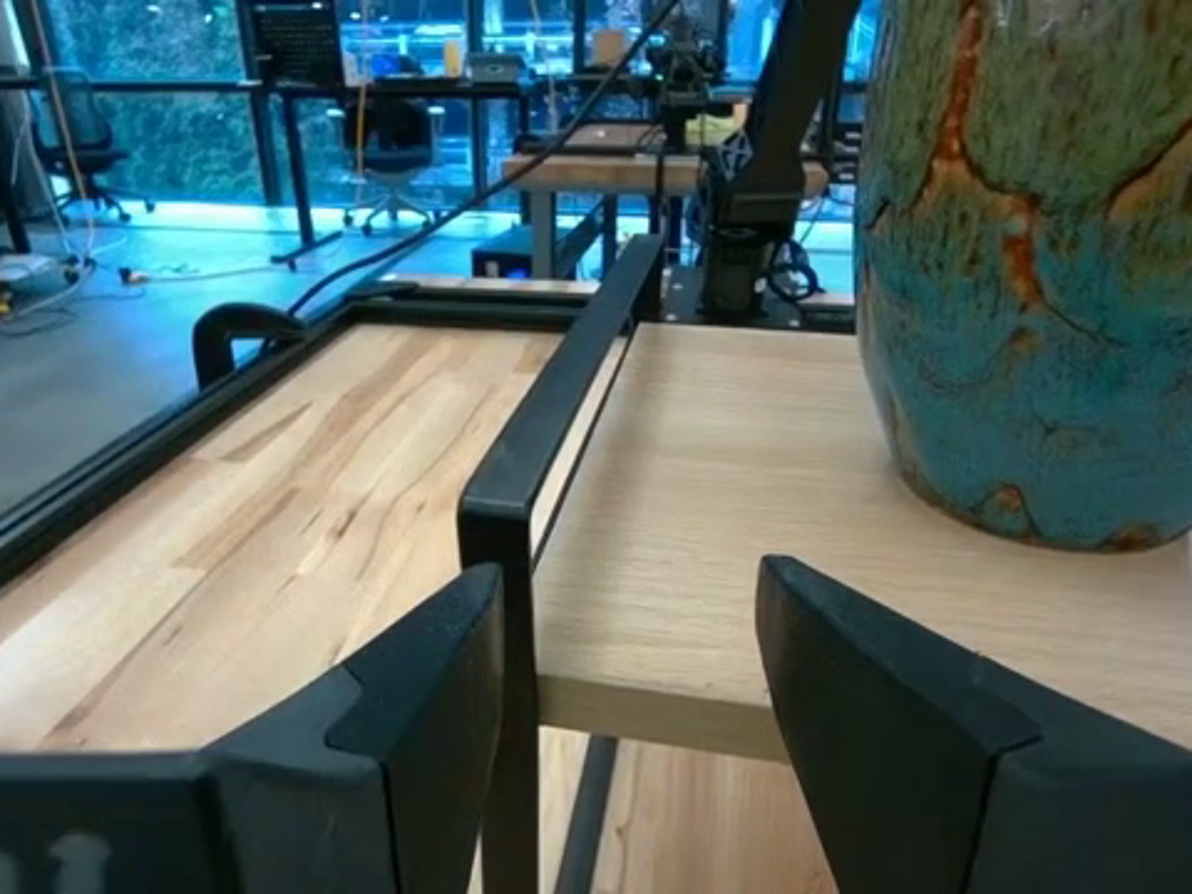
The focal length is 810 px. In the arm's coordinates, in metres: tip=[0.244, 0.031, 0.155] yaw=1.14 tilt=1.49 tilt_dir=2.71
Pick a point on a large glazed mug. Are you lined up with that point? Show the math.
Large glazed mug: at (1106, 249)
Going straight down, the gripper lands: below the picture
Gap right in the picture ≈ 0.074 m
Gap up in the picture ≈ 0.032 m
Picture right, in the arm's axes = (cos(yaw), sin(yaw)) = (cos(1.14), sin(1.14)) = (0.418, 0.909)
Picture up, in the arm's axes = (-sin(yaw), cos(yaw)) = (-0.909, 0.418)
Move = gap right × picture right + gap up × picture up = 0.074 × (0.418, 0.909) + 0.032 × (-0.909, 0.418) = (0.002, 0.081) m
New position = tip + move = (0.244, 0.031) + (0.002, 0.081) = (0.246, 0.112) m
Length of the move = √(0.002² + 0.081²) = 0.081 m
Lined up (within 0.02 m)? 0.081 ≥ 0.02, so no
